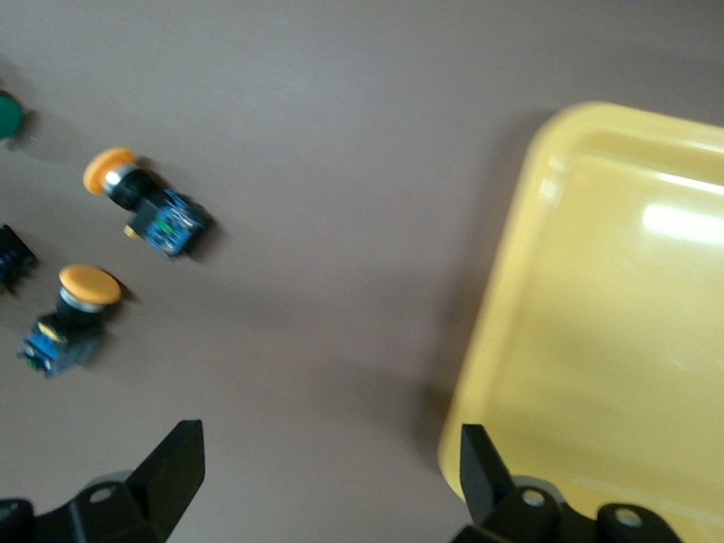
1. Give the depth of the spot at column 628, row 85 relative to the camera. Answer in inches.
10.3 inches
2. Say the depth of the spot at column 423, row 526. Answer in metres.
0.326 metres
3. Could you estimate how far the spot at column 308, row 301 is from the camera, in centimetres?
31.2 centimetres
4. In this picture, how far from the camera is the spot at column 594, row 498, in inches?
11.8 inches
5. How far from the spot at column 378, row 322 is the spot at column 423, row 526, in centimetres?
16.1 centimetres
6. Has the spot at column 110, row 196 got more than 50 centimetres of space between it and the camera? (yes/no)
No
